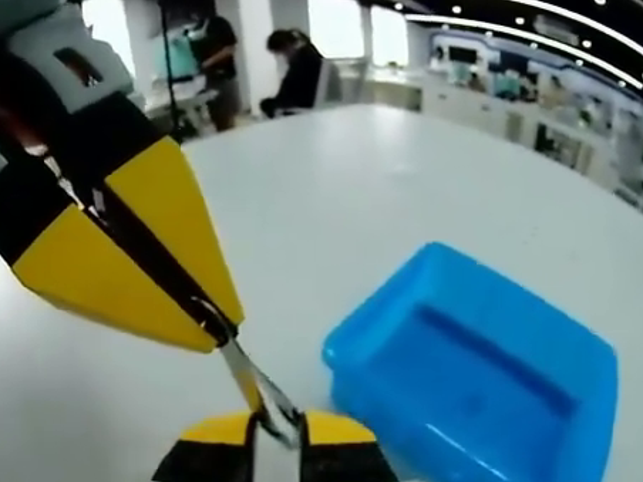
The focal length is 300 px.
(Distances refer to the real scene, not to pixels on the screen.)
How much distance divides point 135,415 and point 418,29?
6135 millimetres

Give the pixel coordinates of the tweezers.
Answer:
[255,383]

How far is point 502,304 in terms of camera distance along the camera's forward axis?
17.3 centimetres

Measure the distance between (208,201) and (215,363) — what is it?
0.248m

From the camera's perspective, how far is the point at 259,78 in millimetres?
3395

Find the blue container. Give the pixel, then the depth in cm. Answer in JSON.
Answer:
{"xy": [485, 377], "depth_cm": 16.6}

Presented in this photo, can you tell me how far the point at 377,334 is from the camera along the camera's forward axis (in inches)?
6.95

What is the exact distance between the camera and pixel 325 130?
2.194 ft

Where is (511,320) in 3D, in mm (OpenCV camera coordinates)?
(131, 50, 170)

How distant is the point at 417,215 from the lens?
34.1 cm

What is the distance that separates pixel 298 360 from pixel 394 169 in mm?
360

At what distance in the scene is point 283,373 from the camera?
174mm

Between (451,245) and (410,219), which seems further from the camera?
(410,219)

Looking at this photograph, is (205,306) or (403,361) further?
(403,361)

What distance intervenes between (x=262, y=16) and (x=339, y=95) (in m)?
2.279

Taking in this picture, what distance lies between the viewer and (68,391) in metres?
0.136

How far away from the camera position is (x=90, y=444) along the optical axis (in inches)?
4.33

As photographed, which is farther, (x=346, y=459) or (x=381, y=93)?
(x=381, y=93)

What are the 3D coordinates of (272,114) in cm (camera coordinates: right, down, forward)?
(-27.2, -76.5, 167.7)
